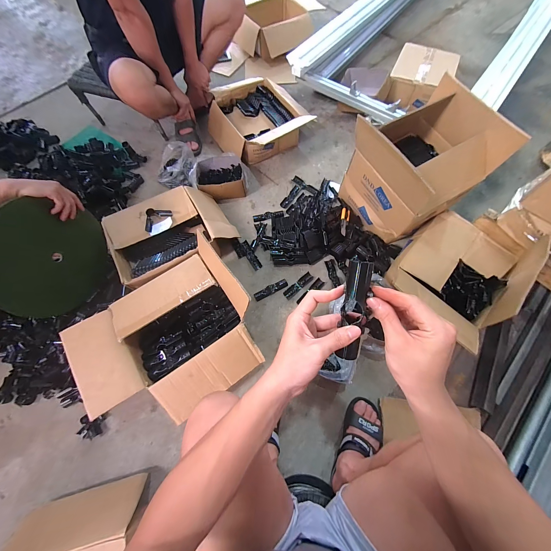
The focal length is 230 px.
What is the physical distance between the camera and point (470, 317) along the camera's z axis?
695 mm

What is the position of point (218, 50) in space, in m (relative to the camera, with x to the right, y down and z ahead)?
(-0.265, -1.048, 1.081)

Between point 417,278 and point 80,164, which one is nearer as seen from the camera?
point 417,278

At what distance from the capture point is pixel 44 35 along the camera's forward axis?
1.530m

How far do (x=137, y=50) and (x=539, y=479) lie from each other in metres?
1.794

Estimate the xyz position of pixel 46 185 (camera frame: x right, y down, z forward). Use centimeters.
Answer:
(-62.2, -24.6, 63.0)

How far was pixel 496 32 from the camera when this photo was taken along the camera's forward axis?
1.434 meters

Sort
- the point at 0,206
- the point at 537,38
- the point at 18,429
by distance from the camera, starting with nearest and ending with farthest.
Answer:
the point at 0,206, the point at 18,429, the point at 537,38

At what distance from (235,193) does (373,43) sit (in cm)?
138.3

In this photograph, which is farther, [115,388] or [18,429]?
[18,429]

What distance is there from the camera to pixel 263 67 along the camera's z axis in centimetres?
132.8

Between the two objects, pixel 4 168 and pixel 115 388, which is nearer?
pixel 115 388

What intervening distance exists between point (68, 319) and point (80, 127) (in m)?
1.069

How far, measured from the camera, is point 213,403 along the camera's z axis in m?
0.382

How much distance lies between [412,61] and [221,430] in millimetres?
1622

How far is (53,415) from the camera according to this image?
712 millimetres

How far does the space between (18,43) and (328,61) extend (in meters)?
1.992

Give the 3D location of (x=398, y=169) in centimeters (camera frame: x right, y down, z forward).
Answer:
(33.4, -28.9, 63.1)

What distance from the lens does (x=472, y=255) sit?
0.775 m

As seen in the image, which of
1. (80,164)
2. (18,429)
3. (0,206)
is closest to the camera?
(0,206)

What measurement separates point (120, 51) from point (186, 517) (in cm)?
128.9

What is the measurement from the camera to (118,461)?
672 millimetres

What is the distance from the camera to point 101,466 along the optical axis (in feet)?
2.213
